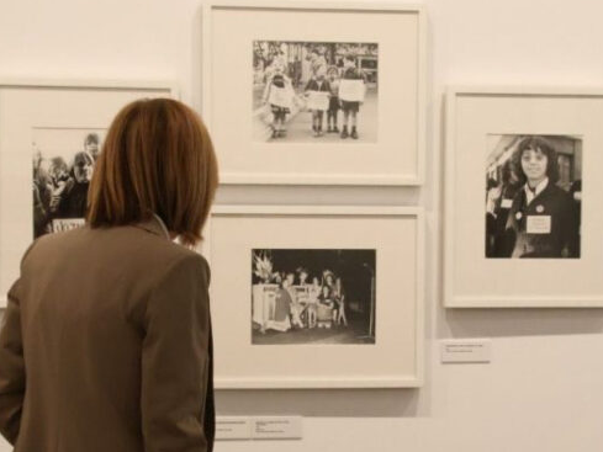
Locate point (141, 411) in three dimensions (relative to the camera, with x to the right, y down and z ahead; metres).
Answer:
(-0.36, 0.41, 2.25)

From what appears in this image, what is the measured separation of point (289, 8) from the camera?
11.6ft

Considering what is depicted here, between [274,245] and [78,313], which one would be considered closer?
[78,313]

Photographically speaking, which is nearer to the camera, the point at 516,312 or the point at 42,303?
the point at 42,303

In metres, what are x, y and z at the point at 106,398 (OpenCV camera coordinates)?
(-0.43, 0.38, 2.24)

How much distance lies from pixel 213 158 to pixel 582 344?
1.92m

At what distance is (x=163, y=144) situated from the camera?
7.48 feet

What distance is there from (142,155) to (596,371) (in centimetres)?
216

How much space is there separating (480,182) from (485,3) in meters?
0.66

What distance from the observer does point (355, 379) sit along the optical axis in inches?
141

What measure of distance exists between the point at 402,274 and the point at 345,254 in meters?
0.21

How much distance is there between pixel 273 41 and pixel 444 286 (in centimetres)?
107

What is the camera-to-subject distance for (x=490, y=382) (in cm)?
368

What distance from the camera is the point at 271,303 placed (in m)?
3.60

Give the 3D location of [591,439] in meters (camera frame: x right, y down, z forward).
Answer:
(1.08, 0.80, 3.72)

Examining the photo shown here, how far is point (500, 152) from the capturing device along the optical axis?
3.62 meters

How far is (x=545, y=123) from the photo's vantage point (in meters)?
3.62

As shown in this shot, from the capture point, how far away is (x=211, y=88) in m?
3.53

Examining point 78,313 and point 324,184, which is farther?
point 324,184

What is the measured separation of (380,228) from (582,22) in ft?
3.51

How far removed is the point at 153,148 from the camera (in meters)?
2.28
